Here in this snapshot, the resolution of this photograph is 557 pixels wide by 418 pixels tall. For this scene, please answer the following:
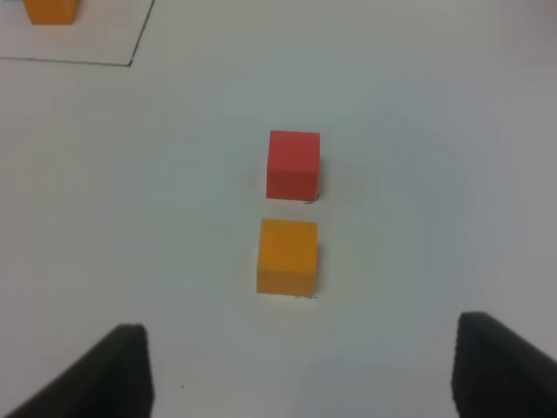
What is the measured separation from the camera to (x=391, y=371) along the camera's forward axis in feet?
1.198

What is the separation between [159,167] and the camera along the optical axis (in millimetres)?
455

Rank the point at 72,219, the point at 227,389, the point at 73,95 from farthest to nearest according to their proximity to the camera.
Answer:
the point at 73,95 > the point at 72,219 > the point at 227,389

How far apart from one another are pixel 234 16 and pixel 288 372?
384mm

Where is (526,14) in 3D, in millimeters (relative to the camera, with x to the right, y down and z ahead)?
(275, -218, 598)

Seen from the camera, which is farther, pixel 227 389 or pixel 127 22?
pixel 127 22

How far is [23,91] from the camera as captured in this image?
49.7 cm

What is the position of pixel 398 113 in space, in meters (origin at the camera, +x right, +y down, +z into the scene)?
(0.111, -0.091, 0.502)

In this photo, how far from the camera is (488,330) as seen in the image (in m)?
0.104

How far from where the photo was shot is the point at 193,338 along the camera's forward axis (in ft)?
1.222

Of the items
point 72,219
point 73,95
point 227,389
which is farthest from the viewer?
point 73,95

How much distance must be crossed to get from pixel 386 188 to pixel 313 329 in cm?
14.3

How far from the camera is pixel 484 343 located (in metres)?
0.104

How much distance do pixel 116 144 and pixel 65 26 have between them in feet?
0.569

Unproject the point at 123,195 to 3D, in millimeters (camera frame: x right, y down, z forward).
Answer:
(-129, -12, 437)

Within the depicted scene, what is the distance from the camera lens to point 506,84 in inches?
20.89

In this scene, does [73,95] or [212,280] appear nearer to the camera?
[212,280]

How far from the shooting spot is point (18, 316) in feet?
1.235

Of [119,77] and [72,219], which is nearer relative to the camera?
[72,219]

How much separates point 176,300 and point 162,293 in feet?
0.039

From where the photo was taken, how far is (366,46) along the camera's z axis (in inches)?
21.81

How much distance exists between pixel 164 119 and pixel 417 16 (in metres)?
0.303

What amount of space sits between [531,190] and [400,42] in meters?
0.209
